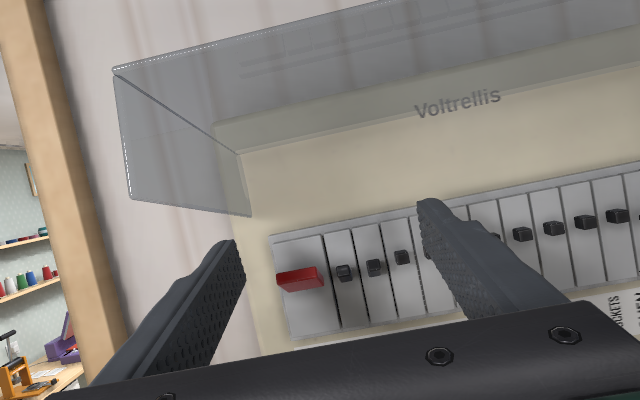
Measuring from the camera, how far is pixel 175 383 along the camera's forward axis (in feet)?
0.24

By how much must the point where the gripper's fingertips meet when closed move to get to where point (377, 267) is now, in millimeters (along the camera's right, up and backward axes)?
(29, -18, -29)

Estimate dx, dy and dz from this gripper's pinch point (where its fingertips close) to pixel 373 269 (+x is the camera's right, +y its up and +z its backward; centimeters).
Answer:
(2.7, -1.9, -3.0)

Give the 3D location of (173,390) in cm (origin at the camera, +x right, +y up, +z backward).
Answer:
(-2.8, -3.6, -7.0)

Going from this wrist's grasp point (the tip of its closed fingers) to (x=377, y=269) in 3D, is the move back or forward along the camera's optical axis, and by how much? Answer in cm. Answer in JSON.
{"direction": "forward", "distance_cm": 2.9}

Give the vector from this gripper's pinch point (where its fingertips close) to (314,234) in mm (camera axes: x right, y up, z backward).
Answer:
(-8, -1, -53)

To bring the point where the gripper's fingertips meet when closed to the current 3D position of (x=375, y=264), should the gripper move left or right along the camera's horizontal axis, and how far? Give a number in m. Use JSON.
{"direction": "right", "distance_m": 0.028}

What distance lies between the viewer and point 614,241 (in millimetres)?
220

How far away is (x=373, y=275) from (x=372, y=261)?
0.045 feet

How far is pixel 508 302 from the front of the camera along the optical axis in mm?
90

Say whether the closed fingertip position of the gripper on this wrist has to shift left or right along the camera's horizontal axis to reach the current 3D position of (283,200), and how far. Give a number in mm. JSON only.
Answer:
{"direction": "left", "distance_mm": 28}

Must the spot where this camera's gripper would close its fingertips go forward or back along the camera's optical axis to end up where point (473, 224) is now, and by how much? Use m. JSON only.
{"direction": "back", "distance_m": 0.049}

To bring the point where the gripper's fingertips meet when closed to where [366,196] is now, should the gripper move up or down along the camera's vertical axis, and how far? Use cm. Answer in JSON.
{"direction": "up", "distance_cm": 2.3}

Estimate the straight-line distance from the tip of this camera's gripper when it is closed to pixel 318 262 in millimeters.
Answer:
52

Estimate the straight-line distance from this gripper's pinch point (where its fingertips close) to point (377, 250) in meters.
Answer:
0.06

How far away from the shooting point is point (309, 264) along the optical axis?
0.765 ft

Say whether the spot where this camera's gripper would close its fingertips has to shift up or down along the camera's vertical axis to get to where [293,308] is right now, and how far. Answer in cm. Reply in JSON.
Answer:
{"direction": "down", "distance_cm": 4.8}

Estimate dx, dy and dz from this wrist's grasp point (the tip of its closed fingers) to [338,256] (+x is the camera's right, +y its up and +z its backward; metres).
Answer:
(0.007, -0.014, -0.047)
